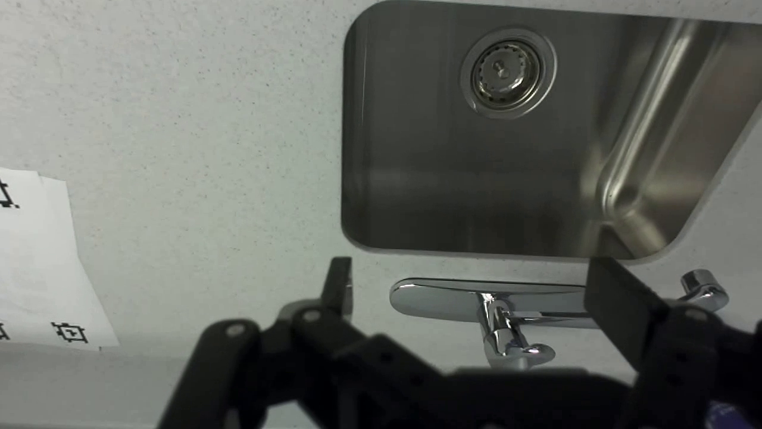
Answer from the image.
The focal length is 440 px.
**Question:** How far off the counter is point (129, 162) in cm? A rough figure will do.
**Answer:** 0cm

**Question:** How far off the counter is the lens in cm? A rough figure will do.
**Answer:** 37cm

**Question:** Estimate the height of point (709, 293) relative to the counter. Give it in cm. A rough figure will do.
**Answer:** 15cm

